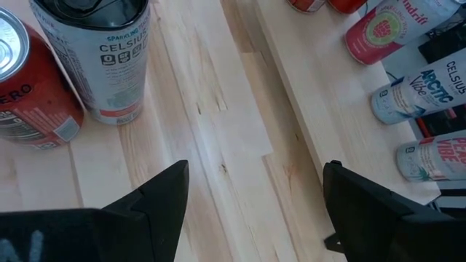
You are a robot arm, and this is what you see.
How far should the hand move laterally to line up with the red can at (33, 86), in mm? Roughly is fine. -> 131 to the left
As the gripper's camera sees it, which way, up or down, to aim at the red can at (33, 86)? -> up
How far ahead of your fingertips is the red can at (33, 86), counting only the way the gripper faces, in mm? Roughly is fine. Leave out the unit. -> 41
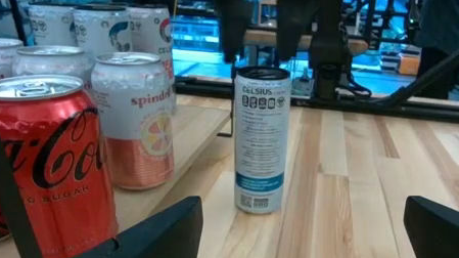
How far should the hand move laterally to line up with the tall white can at (259, 139), in mm? Roughly is fine. -> 25 to the left
How far ahead of your fingertips is the tall white can at (259, 139), counting only the way the gripper faces, in mm? Roughly is fine. Leave out the unit. -> 217
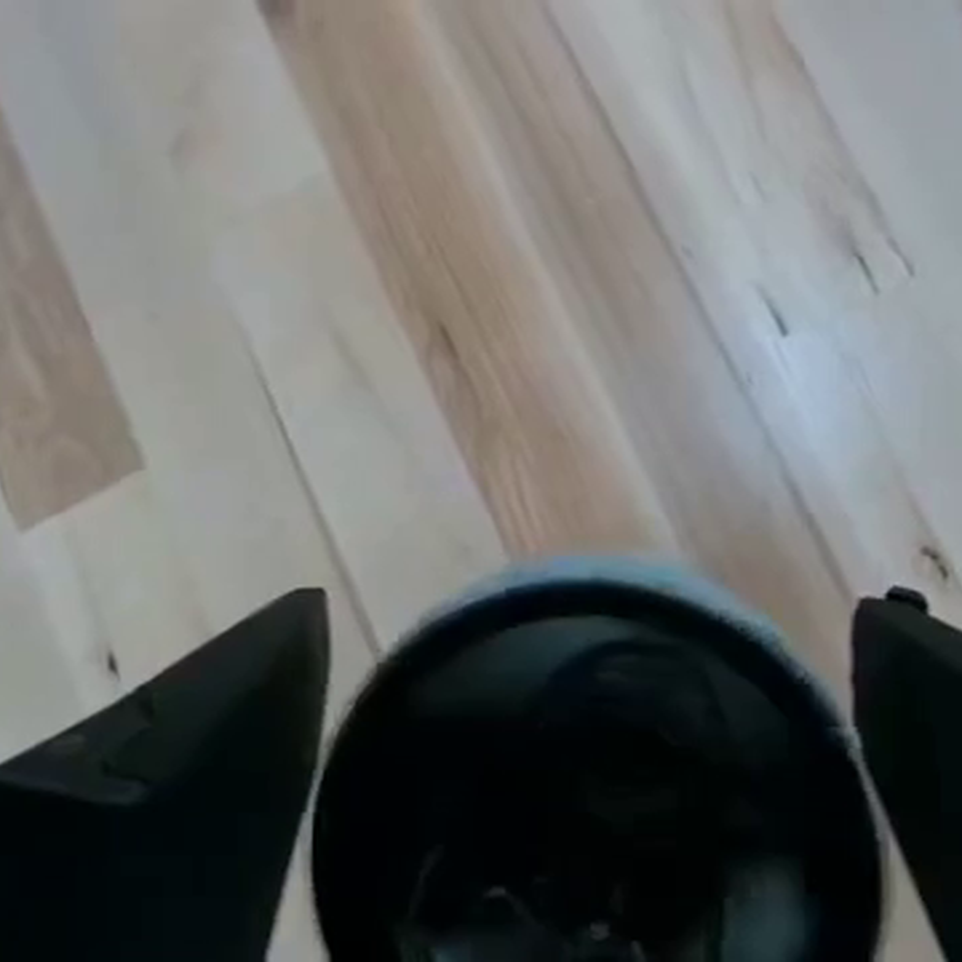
How far should the hand move laterally to line up with the canned beverage at (591, 762), in mm? Roughly is fine. -> 2 to the left
